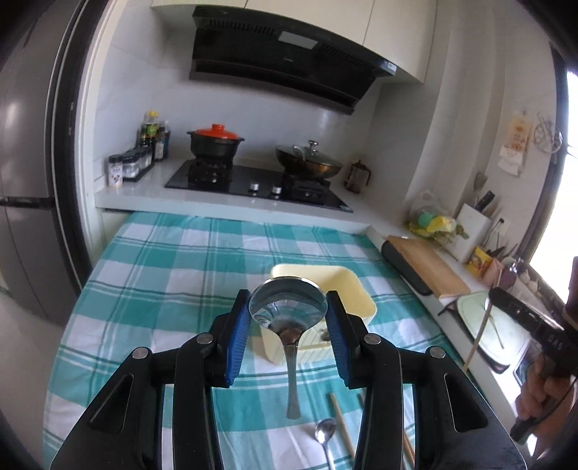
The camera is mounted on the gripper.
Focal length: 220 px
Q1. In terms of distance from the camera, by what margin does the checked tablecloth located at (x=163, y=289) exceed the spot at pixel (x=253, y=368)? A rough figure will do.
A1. ~82mm.

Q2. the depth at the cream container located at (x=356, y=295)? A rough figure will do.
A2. ~385mm.

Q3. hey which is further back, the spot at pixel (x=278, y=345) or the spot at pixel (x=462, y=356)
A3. The spot at pixel (x=462, y=356).

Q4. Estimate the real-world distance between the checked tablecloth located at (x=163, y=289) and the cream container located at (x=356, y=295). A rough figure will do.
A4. ~384mm.

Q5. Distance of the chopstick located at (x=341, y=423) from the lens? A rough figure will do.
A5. ~255mm.

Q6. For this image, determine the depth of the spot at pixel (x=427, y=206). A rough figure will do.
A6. ~892mm.

